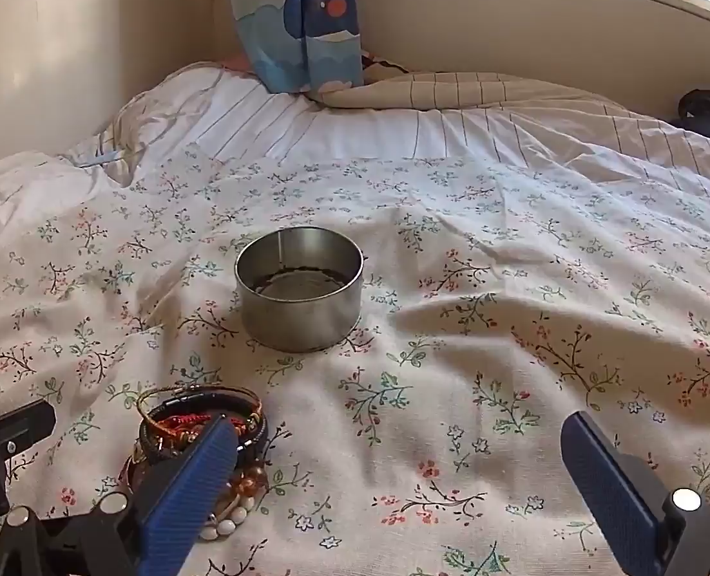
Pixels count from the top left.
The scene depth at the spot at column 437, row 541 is 15.0 cm.
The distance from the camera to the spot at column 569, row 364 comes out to 23.5 cm.
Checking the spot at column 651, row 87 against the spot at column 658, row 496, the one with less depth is the spot at column 658, row 496.
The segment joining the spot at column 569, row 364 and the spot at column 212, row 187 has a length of 49.7 cm.
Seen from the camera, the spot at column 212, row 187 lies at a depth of 53.1 cm.
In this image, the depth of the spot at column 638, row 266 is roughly 29.1 cm.
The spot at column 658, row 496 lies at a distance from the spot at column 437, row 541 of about 12.1 cm.
